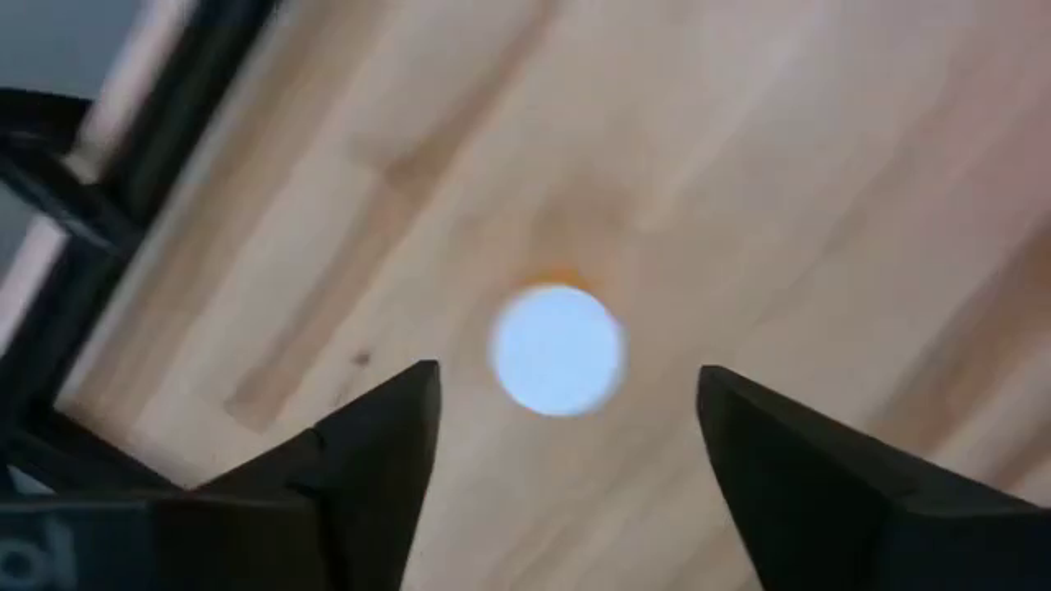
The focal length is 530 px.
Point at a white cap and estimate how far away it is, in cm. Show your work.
Location: (555, 342)
Opposite edges: (509, 303), (605, 399)
Apparent size = √((605 − 509)² + (399 − 303)²) = 136 px
Actual size ≈ 4.7 cm
Depth = focal length × actual size / apparent size = 530 × 4.7 / 136 = 18.3 cm
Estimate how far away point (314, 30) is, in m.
0.222
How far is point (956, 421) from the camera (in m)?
0.249
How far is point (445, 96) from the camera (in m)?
0.226
